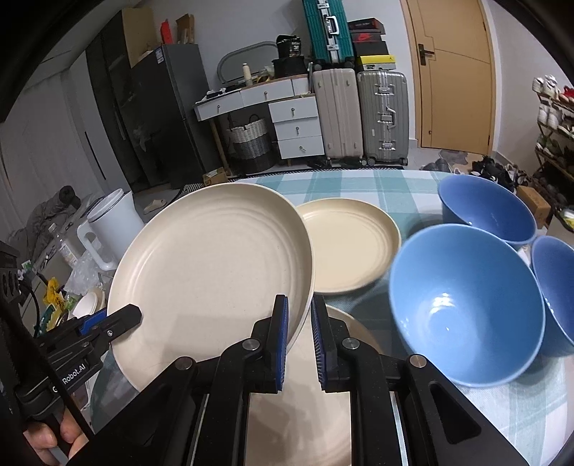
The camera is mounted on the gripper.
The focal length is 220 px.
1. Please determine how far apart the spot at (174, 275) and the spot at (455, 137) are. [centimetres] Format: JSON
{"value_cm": 273.7}
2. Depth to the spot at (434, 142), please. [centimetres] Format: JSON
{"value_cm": 188.9}
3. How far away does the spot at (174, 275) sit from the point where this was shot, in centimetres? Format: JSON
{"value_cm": 17.4}
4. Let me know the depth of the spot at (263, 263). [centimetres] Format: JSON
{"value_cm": 16.8}
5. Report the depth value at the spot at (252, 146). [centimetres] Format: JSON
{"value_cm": 184.1}
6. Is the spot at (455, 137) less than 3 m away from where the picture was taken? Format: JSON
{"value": true}
